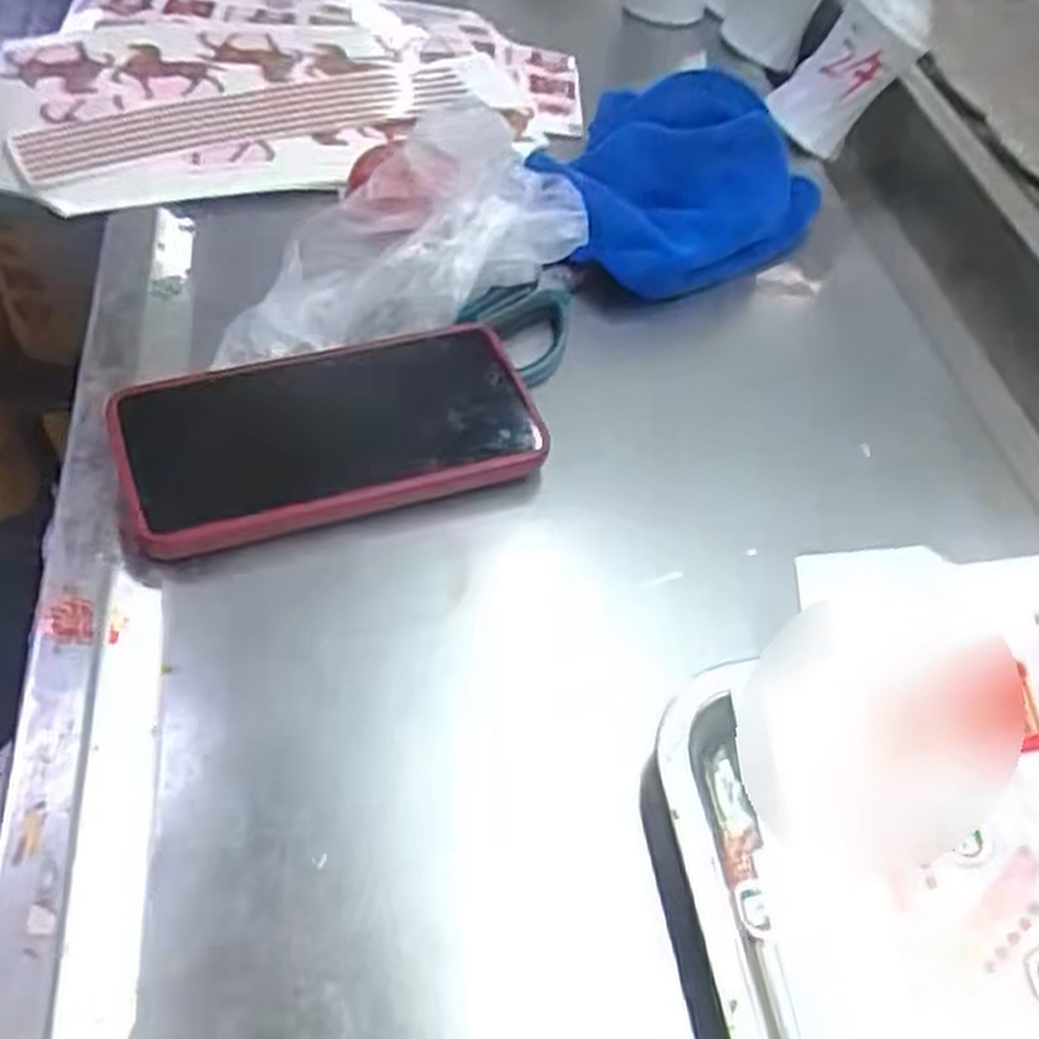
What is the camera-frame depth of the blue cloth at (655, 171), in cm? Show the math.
Opposite edges: (570, 257), (788, 158)
Real size across the view ≈ 12.6 cm
Apparent size = √((788 − 570)² + (257 − 158)²) = 239 px
Focal length ≈ 1070 px
Distance from the camera = focal length × real size ÷ apparent size = 1070 × 12.6 ÷ 239 = 56.4 cm
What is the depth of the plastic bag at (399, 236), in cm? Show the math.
Opposite edges: (211, 367), (531, 169)
Real size across the view ≈ 17.0 cm
Apparent size = √((531 − 211)² + (367 − 169)²) = 376 px
Distance from the camera = focal length × real size ÷ apparent size = 1070 × 17.0 ÷ 376 = 48.4 cm
